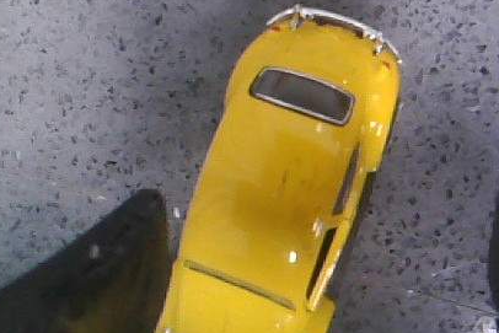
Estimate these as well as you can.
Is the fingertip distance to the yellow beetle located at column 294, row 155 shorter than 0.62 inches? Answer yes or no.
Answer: No.
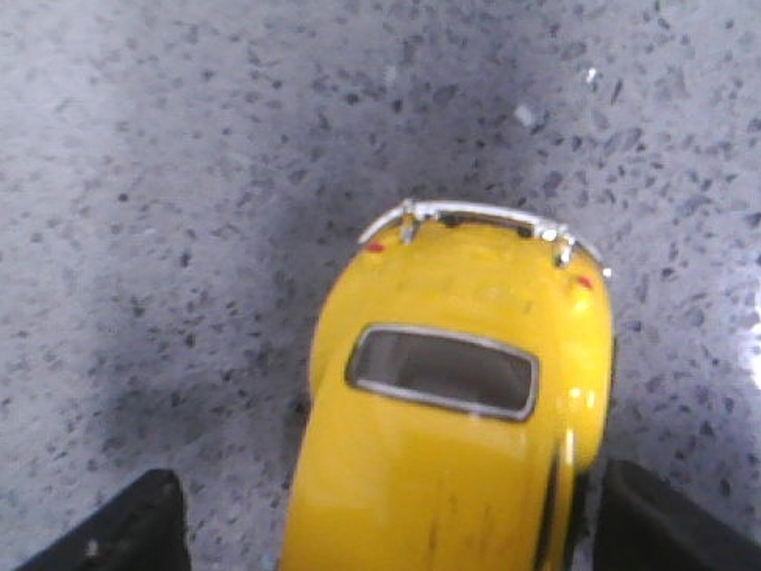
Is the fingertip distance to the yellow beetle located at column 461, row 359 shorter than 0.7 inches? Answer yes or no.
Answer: No.
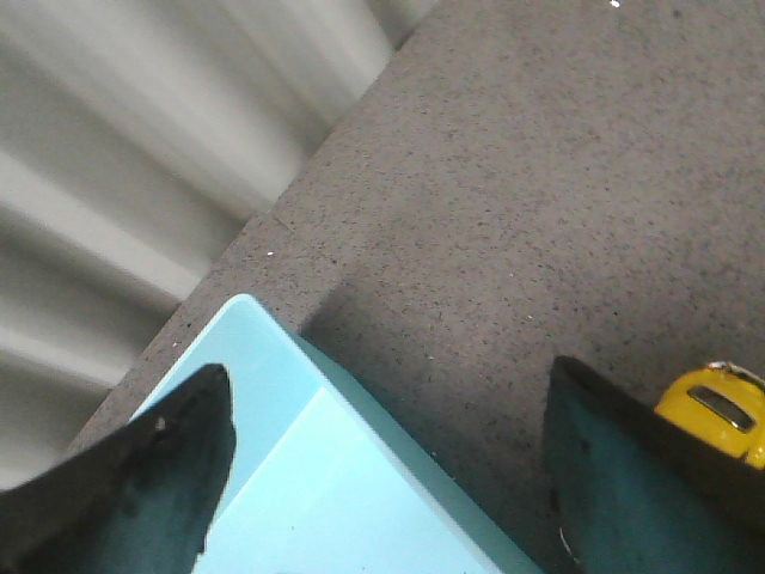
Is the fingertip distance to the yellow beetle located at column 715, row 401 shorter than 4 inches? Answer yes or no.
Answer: No.
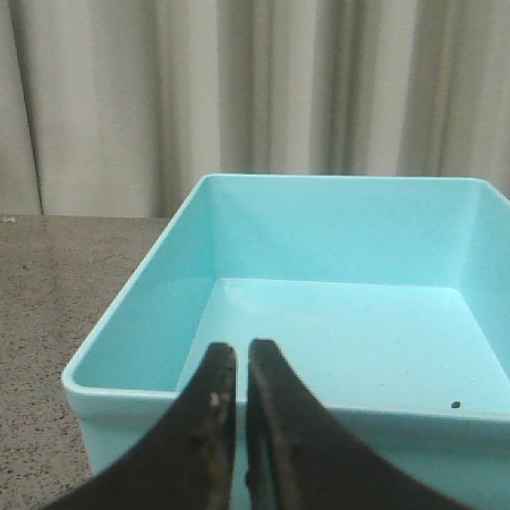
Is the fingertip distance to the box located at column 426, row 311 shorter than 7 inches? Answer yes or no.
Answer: No.
